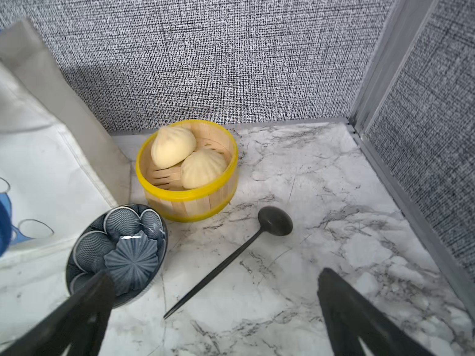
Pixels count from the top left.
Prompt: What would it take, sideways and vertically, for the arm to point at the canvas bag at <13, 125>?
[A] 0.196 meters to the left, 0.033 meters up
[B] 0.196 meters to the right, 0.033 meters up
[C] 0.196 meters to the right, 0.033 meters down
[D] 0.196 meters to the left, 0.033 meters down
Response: [A]

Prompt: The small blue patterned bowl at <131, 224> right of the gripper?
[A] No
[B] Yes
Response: [A]

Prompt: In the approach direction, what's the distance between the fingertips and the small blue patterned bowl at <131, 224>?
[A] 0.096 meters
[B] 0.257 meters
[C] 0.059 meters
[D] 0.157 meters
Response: [D]

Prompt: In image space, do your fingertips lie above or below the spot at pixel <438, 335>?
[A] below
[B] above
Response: [B]

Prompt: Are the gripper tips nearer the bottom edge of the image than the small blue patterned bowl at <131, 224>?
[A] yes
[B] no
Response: [A]

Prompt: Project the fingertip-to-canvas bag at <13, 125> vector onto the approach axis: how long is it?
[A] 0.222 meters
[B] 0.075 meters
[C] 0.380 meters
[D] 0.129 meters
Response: [D]

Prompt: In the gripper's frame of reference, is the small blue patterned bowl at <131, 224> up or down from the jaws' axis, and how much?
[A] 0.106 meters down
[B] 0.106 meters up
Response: [A]

